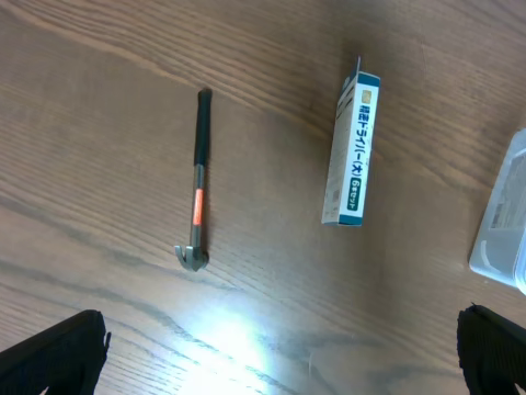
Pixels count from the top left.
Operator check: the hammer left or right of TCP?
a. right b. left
b.
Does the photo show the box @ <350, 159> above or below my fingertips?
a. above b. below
a.
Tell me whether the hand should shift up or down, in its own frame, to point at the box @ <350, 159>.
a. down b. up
a.
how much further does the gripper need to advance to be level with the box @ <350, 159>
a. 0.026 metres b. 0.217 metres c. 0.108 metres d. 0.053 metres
b.
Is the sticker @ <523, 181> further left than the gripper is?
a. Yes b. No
b.
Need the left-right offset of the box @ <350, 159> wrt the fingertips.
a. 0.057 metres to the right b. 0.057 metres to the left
a.
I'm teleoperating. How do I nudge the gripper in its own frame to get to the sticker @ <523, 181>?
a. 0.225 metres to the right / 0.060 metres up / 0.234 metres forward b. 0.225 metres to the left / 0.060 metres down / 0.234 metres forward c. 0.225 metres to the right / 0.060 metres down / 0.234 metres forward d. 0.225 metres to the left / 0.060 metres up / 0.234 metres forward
c.
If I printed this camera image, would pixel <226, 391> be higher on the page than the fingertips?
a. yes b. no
b.
